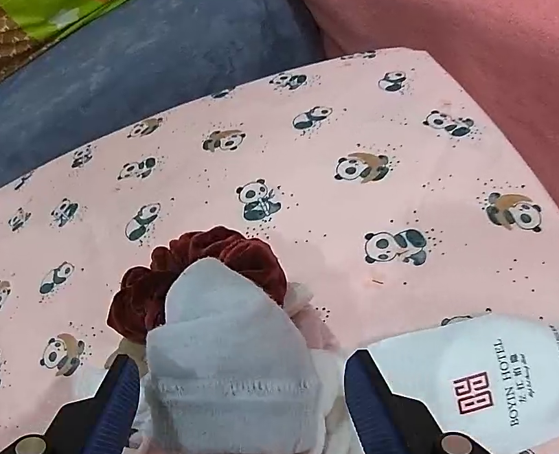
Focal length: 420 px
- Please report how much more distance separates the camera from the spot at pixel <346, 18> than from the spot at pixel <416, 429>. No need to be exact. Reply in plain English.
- 43 centimetres farther.
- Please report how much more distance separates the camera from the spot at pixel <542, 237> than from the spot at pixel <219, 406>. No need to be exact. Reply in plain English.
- 9 centimetres farther.
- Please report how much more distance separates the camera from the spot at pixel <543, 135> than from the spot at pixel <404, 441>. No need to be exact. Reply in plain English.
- 27 centimetres farther.
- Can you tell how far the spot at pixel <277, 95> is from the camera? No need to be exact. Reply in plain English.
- 35 centimetres.
